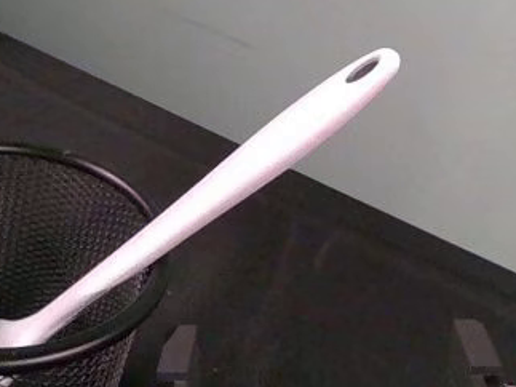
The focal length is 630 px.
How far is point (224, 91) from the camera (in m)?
0.79
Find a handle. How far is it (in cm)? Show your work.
Position in the image: (320, 114)
Endpoints: (37, 326), (397, 56)
Size in pixels = sqrt((397 - 37)^2 + (326 - 56)^2) = 450 px
True size: about 12.8 cm
Depth = focal length * true size / size in pixels = 630 * 12.8 / 450 = 17.9 cm
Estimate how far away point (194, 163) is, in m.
0.40
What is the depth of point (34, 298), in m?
0.22
